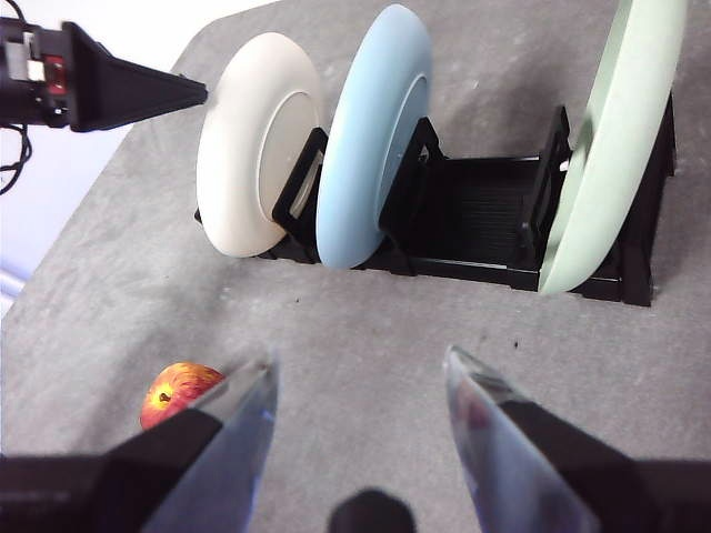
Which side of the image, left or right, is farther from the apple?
right
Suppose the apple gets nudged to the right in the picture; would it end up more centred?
yes
